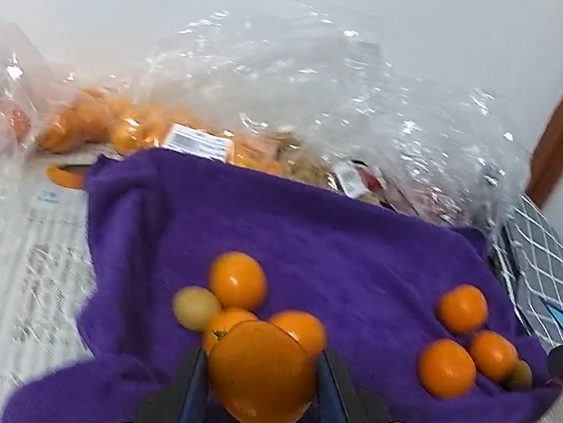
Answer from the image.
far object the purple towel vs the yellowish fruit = purple towel
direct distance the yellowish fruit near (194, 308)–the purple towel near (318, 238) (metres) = 0.16
